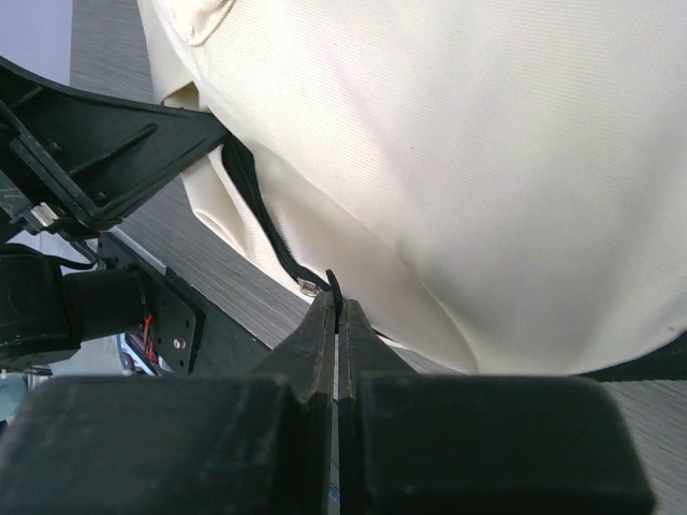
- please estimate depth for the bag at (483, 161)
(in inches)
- 5.8 in
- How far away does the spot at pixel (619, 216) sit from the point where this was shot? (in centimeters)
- 13.2 cm
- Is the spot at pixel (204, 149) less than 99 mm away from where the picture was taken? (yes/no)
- no
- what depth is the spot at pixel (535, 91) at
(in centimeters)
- 13.3 cm
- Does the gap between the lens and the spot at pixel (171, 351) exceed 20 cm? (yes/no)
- yes
